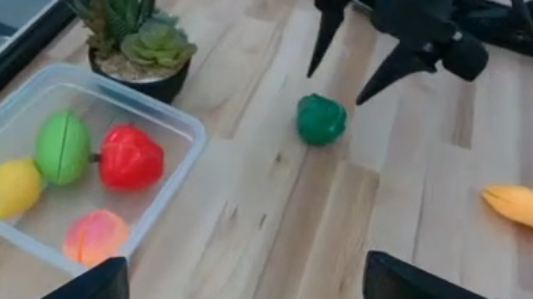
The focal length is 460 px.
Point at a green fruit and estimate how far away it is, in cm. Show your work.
Location: (62, 141)
Edge pixels: (63, 111), (63, 184)
Span in the image = 184 - 111 = 73 px
True span ≈ 6.8 cm
Distance = focal length · true span / span in the image = 460 · 6.8 / 73 = 42.8 cm
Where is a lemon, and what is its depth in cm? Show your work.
Location: (16, 178)
Edge pixels: (8, 160), (17, 214)
Span in the image = √((17 - 8)² + (214 - 160)²) = 55 px
True span ≈ 4.6 cm
Distance = focal length · true span / span in the image = 460 · 4.6 / 55 = 38.5 cm
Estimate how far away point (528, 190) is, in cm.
43.3
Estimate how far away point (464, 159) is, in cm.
49.1
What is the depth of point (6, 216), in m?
0.374
